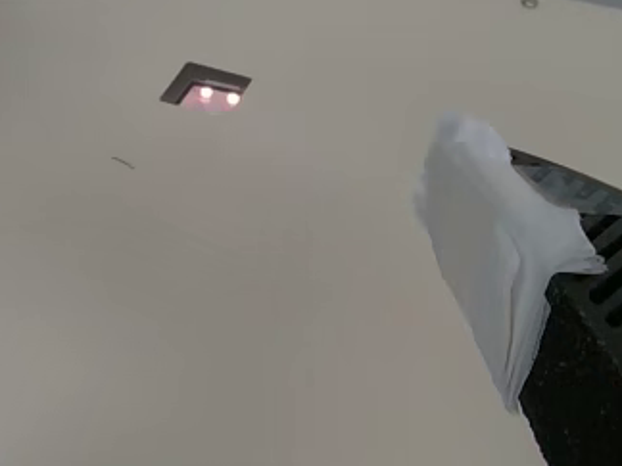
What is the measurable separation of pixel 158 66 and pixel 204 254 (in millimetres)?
200

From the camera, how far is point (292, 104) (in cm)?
60.6

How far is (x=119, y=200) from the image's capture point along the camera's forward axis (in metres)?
0.55

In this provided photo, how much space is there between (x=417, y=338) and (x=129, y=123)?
0.931 ft

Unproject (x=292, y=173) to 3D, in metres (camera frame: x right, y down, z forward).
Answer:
(-0.014, -0.045, 0.565)

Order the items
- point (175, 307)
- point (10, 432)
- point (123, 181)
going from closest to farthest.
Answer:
point (10, 432) < point (175, 307) < point (123, 181)

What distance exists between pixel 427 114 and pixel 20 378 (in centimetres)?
35.6

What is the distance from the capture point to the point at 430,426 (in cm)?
45.6

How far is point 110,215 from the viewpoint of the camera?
544mm

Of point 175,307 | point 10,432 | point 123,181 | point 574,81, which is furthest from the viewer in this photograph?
point 574,81

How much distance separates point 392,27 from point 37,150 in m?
0.32

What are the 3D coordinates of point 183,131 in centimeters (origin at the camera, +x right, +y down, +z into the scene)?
(-10.2, -8.1, 59.0)

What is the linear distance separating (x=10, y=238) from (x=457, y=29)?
0.41 meters

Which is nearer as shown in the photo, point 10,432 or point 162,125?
point 10,432

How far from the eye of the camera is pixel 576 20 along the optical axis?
660 mm

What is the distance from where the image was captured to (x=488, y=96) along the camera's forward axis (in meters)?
0.61

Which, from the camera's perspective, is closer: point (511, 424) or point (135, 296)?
point (511, 424)

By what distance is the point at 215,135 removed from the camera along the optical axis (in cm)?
58.8

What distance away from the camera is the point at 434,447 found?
1.475 ft

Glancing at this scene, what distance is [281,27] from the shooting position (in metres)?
0.66

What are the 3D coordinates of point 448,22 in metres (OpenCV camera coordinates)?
(0.120, -0.186, 0.660)

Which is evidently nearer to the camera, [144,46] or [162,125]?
[162,125]

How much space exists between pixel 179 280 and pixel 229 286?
1.37 inches
